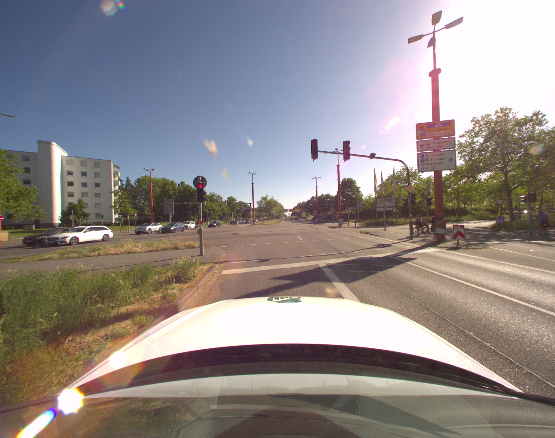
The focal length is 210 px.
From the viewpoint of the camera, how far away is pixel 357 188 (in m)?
69.3

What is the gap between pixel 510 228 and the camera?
1846 cm

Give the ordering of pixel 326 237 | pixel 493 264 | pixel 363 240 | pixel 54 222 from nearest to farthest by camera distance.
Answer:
pixel 493 264, pixel 363 240, pixel 326 237, pixel 54 222

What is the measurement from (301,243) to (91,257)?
1054cm

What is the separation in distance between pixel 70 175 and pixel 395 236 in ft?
247

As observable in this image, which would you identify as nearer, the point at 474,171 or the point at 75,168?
the point at 474,171

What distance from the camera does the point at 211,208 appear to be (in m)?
77.7

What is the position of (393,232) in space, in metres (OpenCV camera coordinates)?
(10.32, 1.35, 19.21)

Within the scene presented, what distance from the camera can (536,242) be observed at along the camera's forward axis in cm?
1119

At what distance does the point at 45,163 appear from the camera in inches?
1920

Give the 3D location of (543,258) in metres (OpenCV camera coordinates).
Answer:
(9.04, 1.39, 7.15)

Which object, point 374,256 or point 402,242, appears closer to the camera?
point 374,256

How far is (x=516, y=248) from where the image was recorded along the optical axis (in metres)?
9.33

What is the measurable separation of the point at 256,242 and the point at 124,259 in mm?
7118

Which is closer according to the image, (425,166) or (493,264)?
(493,264)

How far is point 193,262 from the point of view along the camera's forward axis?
4813 millimetres

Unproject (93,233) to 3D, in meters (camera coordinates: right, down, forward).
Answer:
(-16.25, 1.33, 17.99)

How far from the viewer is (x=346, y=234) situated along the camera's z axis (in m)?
18.1

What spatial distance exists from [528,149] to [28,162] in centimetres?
9246

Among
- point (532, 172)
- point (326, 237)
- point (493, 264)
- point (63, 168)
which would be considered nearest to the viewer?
point (493, 264)

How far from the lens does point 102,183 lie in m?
57.4

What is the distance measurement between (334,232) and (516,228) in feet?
51.1

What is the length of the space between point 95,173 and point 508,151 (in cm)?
8359
